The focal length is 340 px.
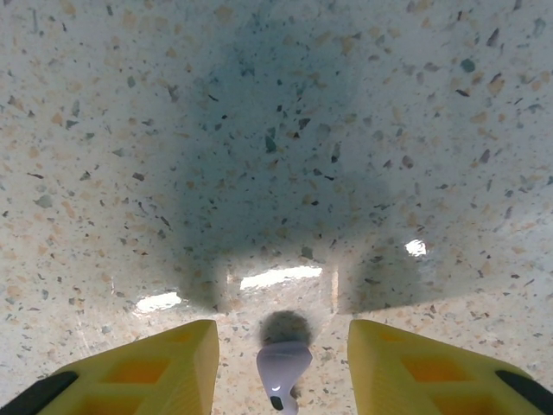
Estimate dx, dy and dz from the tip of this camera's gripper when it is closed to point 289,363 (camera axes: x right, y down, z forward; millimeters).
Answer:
(2, 8, 2)

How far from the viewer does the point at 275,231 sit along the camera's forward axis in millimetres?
91

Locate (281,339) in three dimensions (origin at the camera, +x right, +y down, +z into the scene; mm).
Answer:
(1, 40, 105)

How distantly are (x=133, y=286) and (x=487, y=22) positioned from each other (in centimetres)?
11.1

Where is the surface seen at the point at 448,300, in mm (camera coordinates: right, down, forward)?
(50, 26, 98)

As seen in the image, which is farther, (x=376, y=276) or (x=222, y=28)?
(x=376, y=276)

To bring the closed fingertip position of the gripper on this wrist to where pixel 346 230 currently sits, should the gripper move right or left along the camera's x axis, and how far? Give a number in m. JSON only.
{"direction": "right", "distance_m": 0.017}

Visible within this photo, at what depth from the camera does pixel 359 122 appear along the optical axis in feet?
0.263

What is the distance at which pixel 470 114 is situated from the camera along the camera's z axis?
0.259ft

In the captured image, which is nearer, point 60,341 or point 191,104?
point 191,104

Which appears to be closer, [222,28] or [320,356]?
[222,28]

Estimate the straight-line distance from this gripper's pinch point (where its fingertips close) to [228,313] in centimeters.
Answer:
1.9

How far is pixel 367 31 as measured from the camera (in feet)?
0.240

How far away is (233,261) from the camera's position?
0.095 metres

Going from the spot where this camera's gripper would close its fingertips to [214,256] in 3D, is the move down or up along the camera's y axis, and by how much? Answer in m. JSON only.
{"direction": "up", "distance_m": 0.022}

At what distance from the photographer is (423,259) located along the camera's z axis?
0.093 metres

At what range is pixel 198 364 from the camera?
0.074m

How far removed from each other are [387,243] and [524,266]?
0.040 metres

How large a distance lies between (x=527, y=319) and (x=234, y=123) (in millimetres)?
102

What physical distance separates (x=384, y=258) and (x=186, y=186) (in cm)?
5.7

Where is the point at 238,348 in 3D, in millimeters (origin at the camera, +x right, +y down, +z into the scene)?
(-13, 43, 106)

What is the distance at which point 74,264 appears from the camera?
0.096 meters

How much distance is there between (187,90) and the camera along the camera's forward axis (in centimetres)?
7.8

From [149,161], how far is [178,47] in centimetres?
2.8
